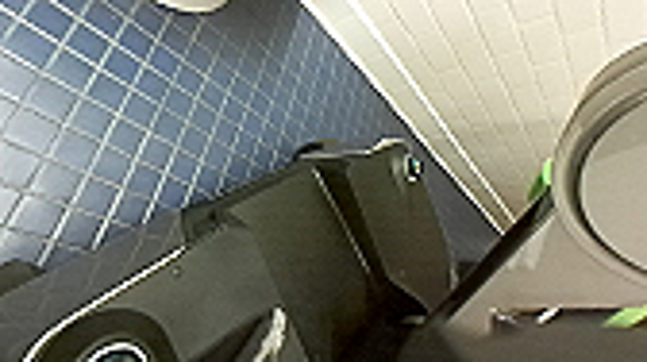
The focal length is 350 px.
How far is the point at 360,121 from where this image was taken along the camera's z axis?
40.25 inches

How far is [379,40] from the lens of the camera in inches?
40.14

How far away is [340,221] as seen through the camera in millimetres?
536

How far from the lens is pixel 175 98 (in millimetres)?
617

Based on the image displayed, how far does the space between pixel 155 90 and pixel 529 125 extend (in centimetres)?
118.3

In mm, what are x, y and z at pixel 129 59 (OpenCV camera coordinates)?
(-312, -216, 567)

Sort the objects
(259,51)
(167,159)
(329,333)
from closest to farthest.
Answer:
(329,333) → (167,159) → (259,51)

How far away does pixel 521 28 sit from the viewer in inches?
35.46

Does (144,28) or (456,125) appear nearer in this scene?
(144,28)

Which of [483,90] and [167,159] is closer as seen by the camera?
[167,159]

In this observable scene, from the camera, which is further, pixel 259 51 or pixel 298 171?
pixel 259 51

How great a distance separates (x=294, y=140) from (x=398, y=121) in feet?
1.702

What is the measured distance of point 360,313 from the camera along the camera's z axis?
1.731 feet

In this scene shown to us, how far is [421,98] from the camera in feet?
3.907

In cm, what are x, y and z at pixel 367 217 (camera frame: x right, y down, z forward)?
(7.7, 4.2, 53.6)

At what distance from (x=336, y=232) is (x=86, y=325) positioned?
335 millimetres

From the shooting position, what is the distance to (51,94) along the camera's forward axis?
484mm

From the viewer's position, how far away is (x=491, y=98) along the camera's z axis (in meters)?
1.132

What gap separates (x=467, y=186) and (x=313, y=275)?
52.73 inches

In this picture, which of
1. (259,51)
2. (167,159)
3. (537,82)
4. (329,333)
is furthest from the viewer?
(537,82)

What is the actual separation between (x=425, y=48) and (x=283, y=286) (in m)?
0.873

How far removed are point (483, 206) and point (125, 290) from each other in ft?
5.746

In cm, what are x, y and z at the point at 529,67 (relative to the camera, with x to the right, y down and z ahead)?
(61.5, -36.0, 99.9)
